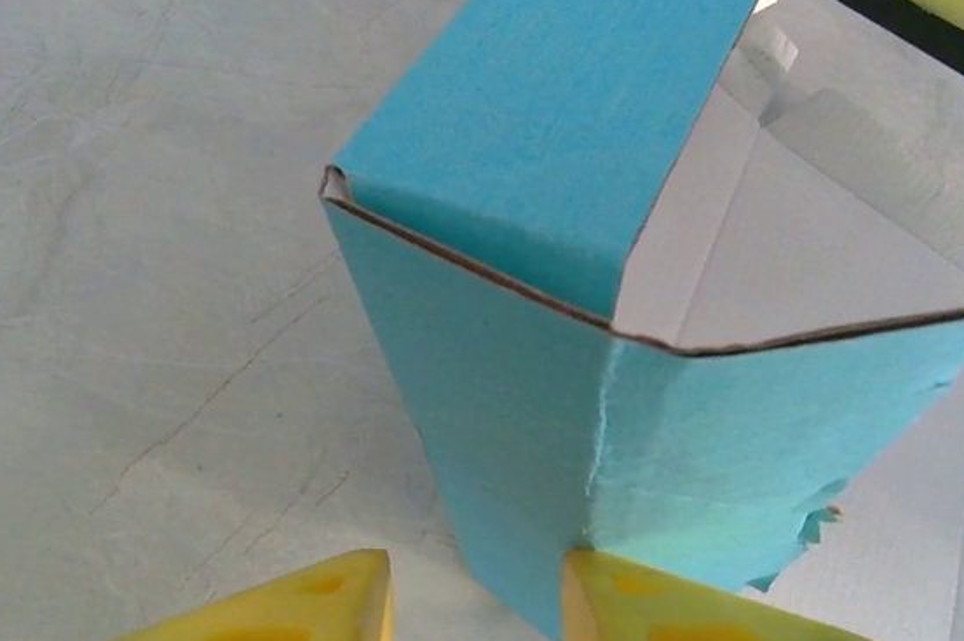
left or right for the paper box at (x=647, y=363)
right
